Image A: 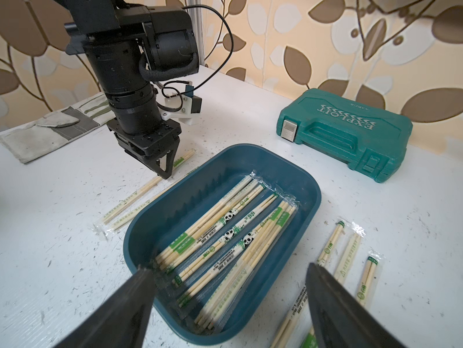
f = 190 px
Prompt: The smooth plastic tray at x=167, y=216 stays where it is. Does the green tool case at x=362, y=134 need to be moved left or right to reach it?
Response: left

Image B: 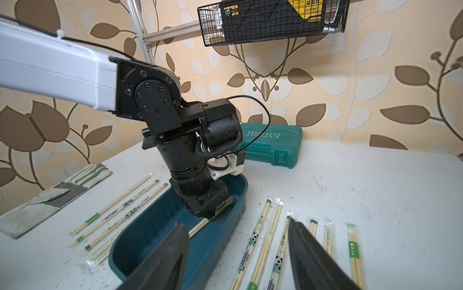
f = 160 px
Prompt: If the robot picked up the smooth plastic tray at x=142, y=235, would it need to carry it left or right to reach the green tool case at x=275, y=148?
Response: right

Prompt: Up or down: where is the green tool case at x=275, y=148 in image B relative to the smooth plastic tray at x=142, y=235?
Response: up

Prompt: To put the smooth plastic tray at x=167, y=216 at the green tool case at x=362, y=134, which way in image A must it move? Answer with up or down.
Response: up

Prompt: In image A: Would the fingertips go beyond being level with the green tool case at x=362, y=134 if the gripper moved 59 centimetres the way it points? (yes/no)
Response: yes

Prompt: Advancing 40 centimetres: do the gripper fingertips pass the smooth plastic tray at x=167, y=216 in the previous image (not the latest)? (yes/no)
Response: yes

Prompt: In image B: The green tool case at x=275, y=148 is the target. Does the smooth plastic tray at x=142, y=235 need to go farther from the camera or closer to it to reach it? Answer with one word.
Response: farther

